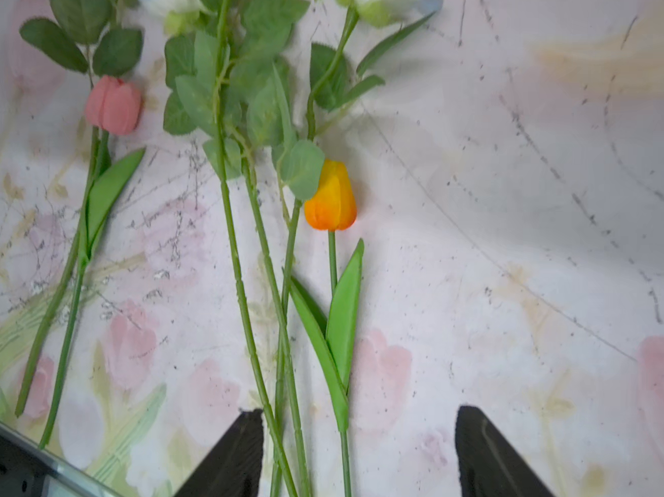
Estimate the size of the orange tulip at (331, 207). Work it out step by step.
True size ≈ 3.9 cm
Edge pixels: (320, 230), (348, 174)
Size in pixels = √((348 - 320)² + (230 - 174)²) = 63 px
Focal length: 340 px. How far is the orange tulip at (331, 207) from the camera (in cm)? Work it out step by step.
Depth = focal length · true size / size in pixels = 340 · 3.9 / 63 = 21.0 cm
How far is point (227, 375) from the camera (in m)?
0.275
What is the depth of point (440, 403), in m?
0.226
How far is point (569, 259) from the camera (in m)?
0.206
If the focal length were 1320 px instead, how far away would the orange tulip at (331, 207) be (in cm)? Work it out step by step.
Depth = focal length · true size / size in pixels = 1320 · 3.9 / 63 = 81.7 cm
